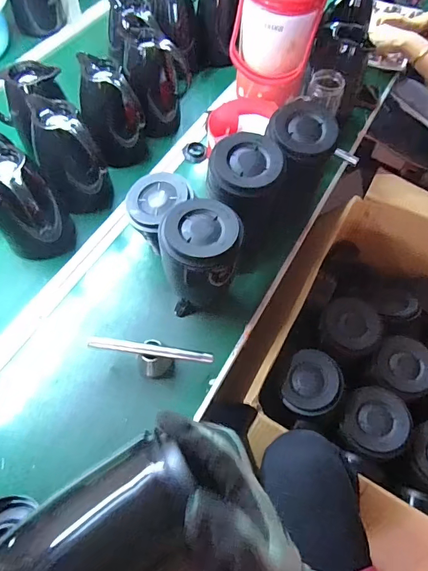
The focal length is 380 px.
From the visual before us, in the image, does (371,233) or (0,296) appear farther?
(371,233)

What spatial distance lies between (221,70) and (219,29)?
0.093 metres

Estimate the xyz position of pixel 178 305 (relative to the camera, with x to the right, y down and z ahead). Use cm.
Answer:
(-6.6, 3.7, 70.8)

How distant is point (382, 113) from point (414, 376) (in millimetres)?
920

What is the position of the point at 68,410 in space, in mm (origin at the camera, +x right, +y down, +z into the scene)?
(-238, 205, 628)

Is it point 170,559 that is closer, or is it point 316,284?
point 170,559

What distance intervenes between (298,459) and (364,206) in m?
0.623

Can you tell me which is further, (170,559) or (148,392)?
(148,392)

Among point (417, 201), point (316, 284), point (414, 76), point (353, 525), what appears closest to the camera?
point (353, 525)

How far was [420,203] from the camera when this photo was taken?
0.924 metres

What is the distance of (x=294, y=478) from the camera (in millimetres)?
533

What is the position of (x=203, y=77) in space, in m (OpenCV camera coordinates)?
(-0.027, -0.565, 1.045)

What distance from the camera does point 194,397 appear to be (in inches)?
25.37

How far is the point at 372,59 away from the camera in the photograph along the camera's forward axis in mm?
1116

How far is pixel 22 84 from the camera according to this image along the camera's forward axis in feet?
2.377

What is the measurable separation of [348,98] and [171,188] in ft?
1.783

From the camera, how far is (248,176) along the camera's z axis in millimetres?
602

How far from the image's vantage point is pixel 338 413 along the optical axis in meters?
0.728

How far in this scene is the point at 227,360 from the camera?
669mm

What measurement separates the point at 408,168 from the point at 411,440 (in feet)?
3.159

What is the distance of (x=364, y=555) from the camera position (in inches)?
19.26

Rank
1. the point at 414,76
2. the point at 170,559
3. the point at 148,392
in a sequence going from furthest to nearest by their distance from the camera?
the point at 414,76 > the point at 148,392 > the point at 170,559

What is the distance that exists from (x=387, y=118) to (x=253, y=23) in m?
0.710
